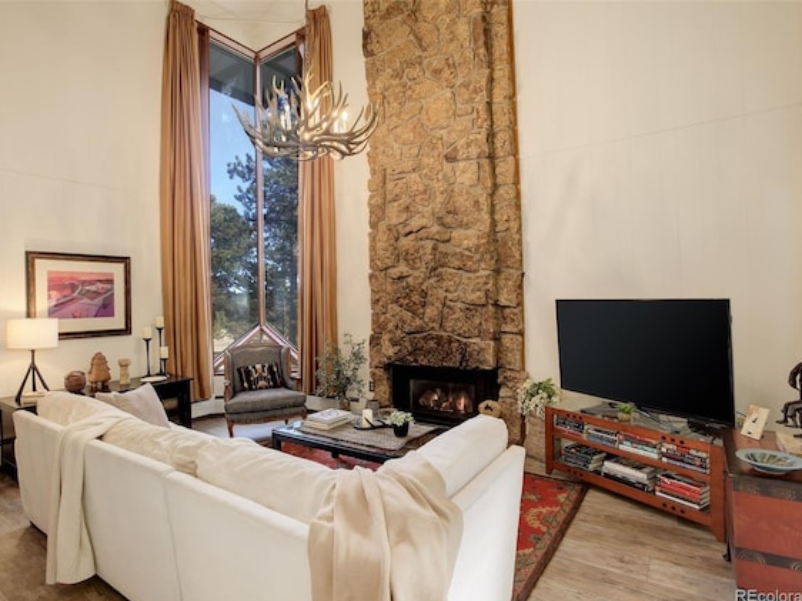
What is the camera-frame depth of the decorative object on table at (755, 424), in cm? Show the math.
Edge pixels: (760, 406), (748, 437)
Actual size across the view ≈ 17.1 cm
Size in the image = √((760 − 748)² + (437 − 406)²) = 33 px
Focal length ≈ 470 px
Depth = focal length × actual size ÷ size in the image = 470 × 17.1 ÷ 33 = 243.5 cm
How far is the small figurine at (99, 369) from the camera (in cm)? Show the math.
Edge pixels: (96, 352), (101, 391)
Actual size across the view ≈ 35.2 cm
Size in the image = √((101 − 96)² + (391 − 352)²) = 39 px
Depth = focal length × actual size ÷ size in the image = 470 × 35.2 ÷ 39 = 424.2 cm
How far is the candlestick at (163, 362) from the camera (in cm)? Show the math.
Edge pixels: (164, 345), (162, 374)
Actual size across the view ≈ 29.9 cm
Size in the image = √((164 − 162)² + (374 − 345)²) = 29 px
Depth = focal length × actual size ÷ size in the image = 470 × 29.9 ÷ 29 = 484.6 cm
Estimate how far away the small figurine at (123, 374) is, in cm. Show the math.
Edge pixels: (124, 358), (125, 386)
Actual size across the view ≈ 26.9 cm
Size in the image = √((125 − 124)² + (386 − 358)²) = 28 px
Depth = focal length × actual size ÷ size in the image = 470 × 26.9 ÷ 28 = 451.5 cm
